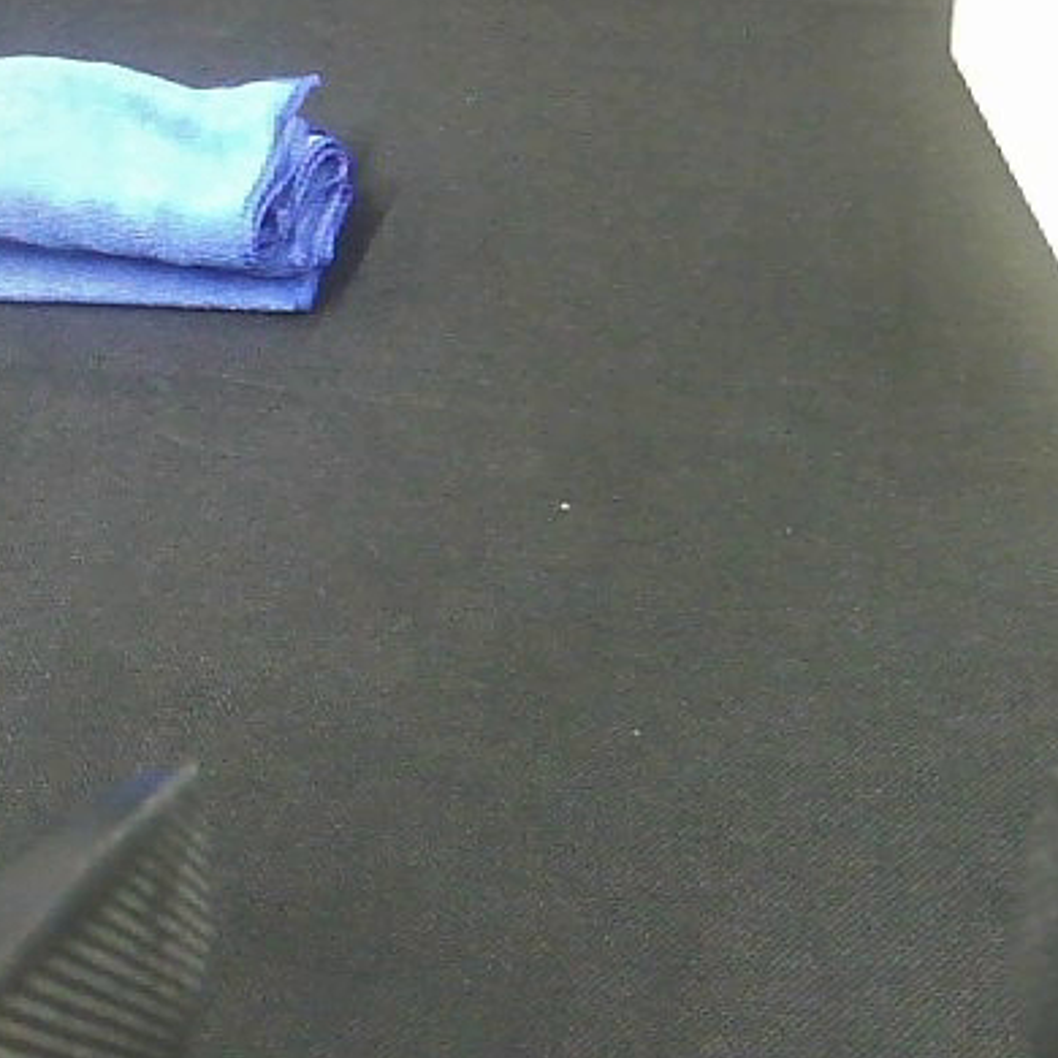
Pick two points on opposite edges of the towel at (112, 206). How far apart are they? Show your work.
Physical size ≈ 9.4 cm
Opposite edges: (109, 301), (118, 65)
Apparent size = √((118 - 109)² + (301 - 65)²) = 236 px
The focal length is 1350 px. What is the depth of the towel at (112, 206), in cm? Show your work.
Depth = focal length · physical size / apparent size = 1350 · 9.4 / 236 = 53.8 cm
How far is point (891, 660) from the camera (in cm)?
41.1
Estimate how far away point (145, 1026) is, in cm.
10.4
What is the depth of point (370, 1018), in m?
0.344
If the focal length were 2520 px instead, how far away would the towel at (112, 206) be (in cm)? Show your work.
Depth = focal length · physical size / apparent size = 2520 · 9.4 / 236 = 100.4 cm
